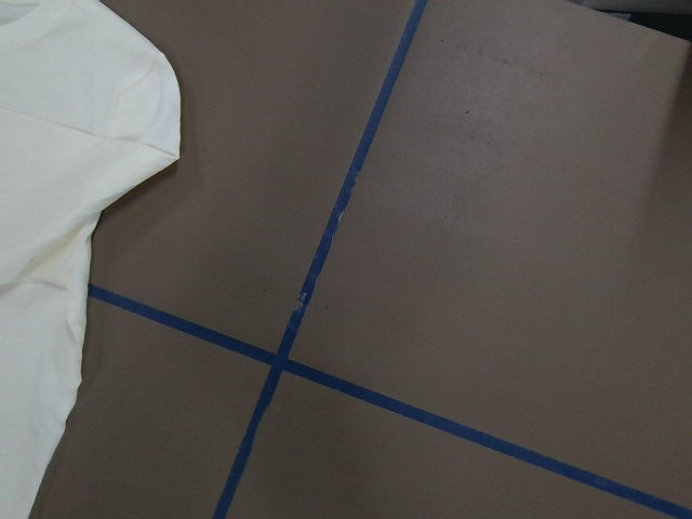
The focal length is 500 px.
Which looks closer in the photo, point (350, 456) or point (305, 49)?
point (350, 456)

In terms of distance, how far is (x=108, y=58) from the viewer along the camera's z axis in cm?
45.8

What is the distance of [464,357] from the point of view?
419mm

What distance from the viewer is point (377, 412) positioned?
16.26 inches

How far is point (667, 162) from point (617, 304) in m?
0.136

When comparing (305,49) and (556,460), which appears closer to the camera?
(556,460)

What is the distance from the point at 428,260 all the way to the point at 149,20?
13.41 inches

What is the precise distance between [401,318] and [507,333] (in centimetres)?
9.0

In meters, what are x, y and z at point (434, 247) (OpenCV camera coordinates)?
(0.075, -0.009, 0.432)

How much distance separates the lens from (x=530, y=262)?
43.0cm

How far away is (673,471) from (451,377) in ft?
0.635

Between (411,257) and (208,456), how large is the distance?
23.6 centimetres

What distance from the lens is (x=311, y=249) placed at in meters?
0.433

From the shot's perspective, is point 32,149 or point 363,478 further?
point 32,149

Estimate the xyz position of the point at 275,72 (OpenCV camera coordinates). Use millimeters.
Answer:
(-66, -169, 457)

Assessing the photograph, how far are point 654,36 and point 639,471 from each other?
15.17 inches

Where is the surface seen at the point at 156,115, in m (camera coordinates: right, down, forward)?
(-0.170, -0.127, 0.445)

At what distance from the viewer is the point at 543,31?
46.0cm

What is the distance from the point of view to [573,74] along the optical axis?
1.489ft

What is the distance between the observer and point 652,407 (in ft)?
1.351

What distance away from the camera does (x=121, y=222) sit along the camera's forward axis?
438mm
